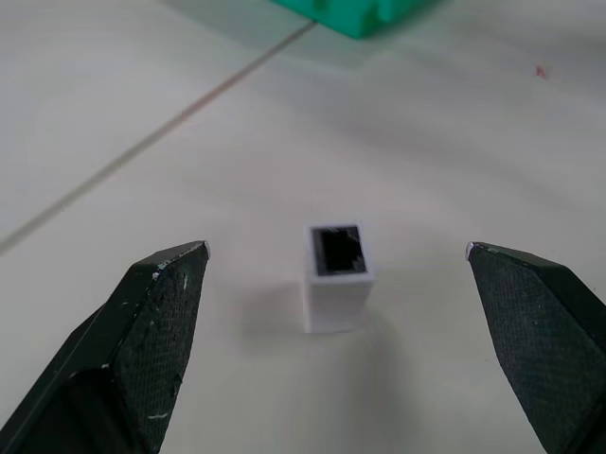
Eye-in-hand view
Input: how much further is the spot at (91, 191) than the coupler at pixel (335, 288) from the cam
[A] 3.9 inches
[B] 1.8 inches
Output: [B] 1.8 inches
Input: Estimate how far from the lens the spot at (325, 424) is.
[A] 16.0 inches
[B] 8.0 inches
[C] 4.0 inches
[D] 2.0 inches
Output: [C] 4.0 inches
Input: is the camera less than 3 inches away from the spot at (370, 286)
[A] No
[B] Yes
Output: [A] No
